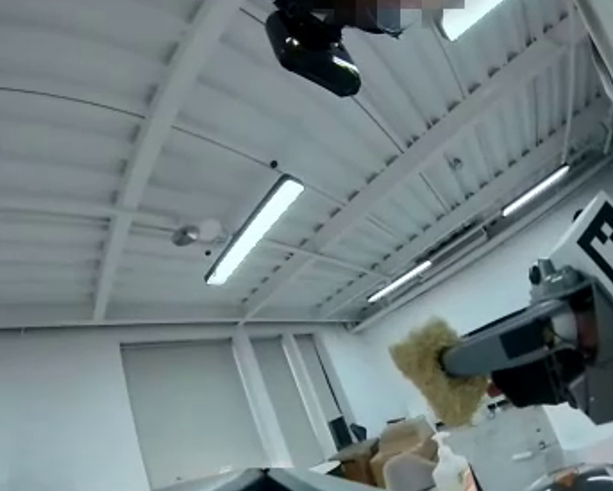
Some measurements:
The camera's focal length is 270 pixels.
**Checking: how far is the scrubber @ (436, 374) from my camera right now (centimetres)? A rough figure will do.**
The depth is 21 cm.

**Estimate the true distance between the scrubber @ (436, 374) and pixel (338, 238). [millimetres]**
Approximately 2644 mm.

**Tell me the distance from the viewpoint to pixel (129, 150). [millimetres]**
Close to 1446 mm.

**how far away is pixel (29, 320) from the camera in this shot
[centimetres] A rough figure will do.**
About 160 cm from the camera.

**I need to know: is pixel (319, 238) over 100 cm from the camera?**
Yes

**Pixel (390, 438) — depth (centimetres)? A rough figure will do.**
The camera is 272 cm from pixel (390, 438).

